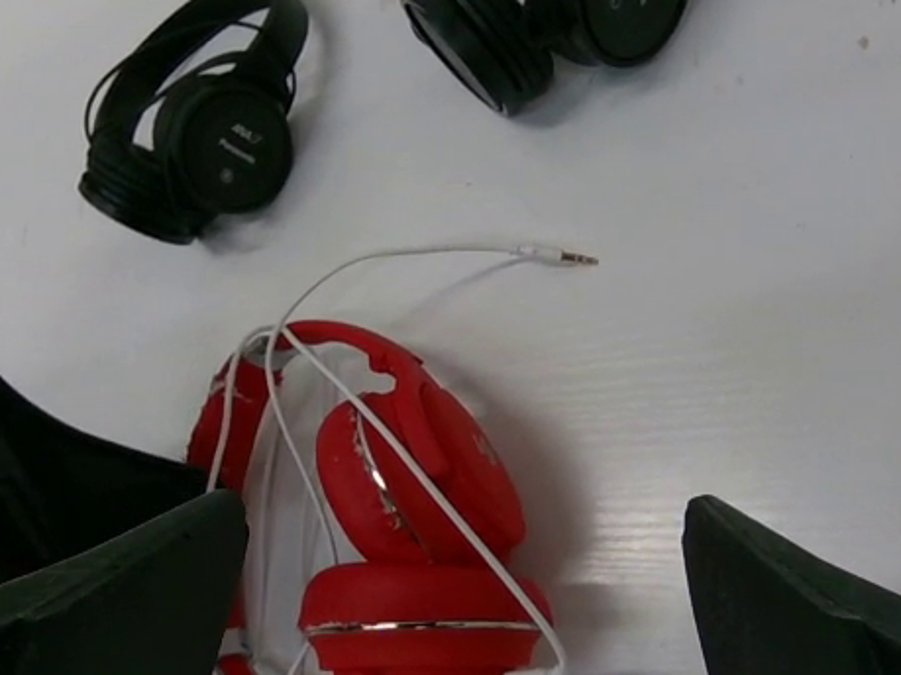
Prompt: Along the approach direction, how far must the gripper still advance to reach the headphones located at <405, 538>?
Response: 55 mm

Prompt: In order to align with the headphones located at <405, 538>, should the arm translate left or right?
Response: Left

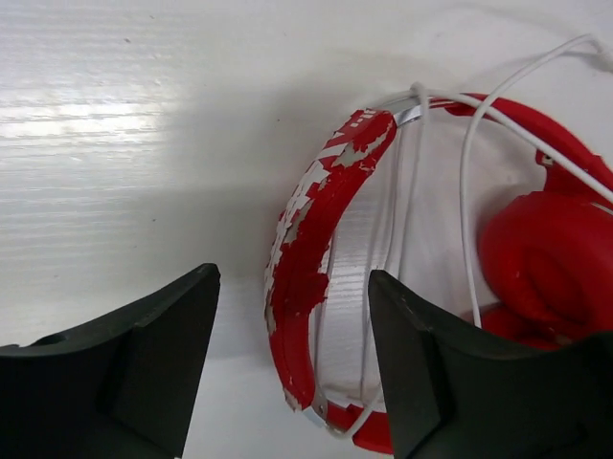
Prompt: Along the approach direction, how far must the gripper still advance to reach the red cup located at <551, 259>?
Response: 16 mm

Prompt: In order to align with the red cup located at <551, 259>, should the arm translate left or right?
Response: Right

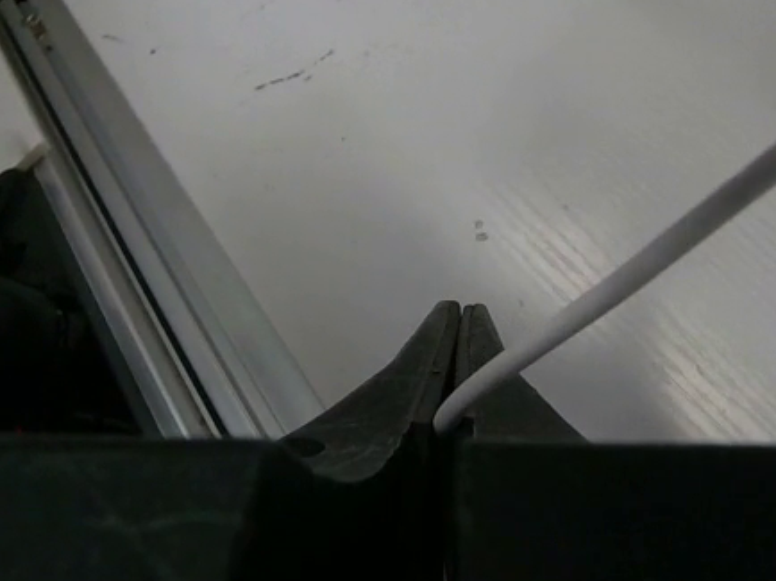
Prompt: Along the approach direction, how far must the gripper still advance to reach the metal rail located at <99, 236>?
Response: 118 mm

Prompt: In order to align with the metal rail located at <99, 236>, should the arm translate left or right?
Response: Left

